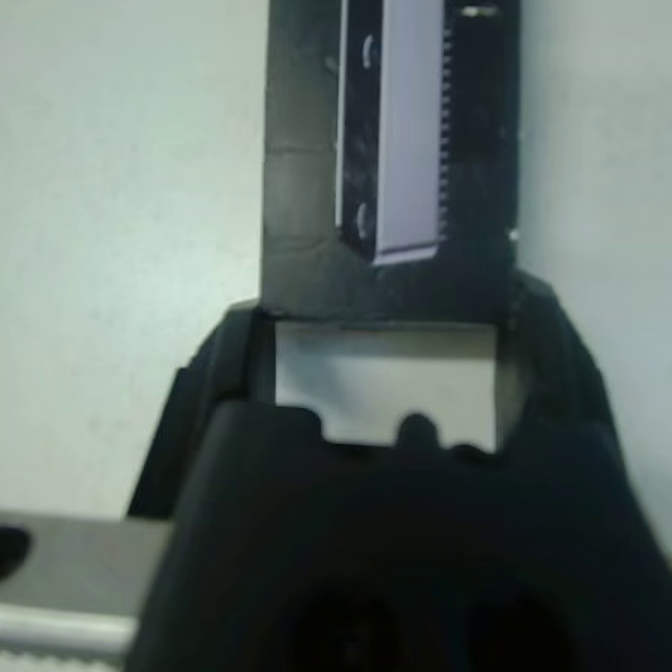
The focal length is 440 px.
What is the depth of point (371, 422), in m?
0.11
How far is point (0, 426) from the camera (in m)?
0.12
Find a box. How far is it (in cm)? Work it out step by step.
Position in the image: (393, 101)
Endpoints: (265, 142), (516, 146)
Apparent span = √((516 − 265)² + (146 − 142)²) = 251 px
Real span ≈ 5.4 cm
Distance from the camera = focal length × real span / apparent span = 440 × 5.4 / 251 = 9.5 cm
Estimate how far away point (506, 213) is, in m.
0.09
